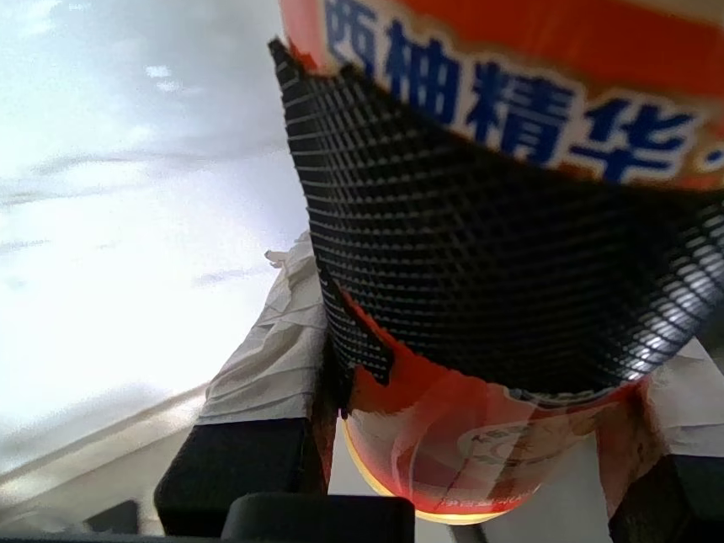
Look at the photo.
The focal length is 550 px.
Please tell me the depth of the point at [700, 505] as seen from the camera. 7.1cm.
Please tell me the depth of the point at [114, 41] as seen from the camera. 34.5cm.
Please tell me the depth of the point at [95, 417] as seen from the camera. 55.8cm.
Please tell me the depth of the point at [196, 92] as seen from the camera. 38.2cm.
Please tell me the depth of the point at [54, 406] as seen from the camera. 53.1cm.
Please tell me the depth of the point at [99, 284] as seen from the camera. 45.6cm.
